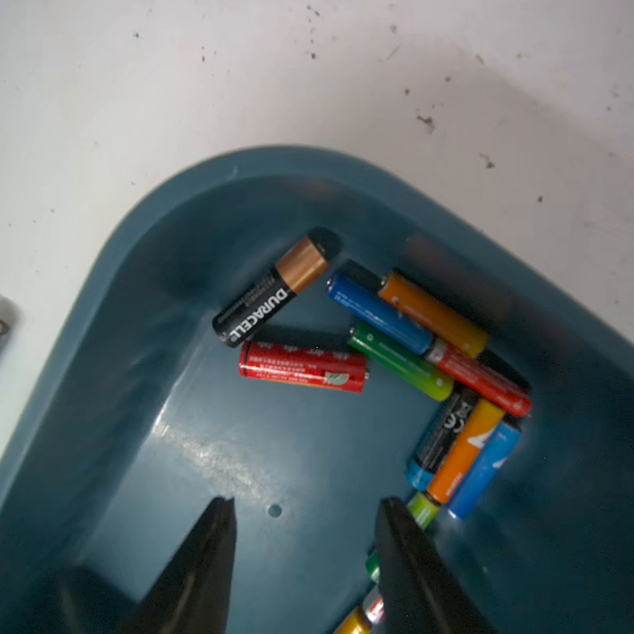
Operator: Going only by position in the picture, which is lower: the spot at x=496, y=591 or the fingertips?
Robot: In the picture, the spot at x=496, y=591 appears lower than the fingertips.
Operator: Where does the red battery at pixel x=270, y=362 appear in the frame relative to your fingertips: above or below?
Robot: The red battery at pixel x=270, y=362 appears above the fingertips in the frame.
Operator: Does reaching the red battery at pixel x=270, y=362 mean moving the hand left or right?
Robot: Looks like left.
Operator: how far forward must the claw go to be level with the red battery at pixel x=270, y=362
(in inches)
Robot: 2in along the approach axis.
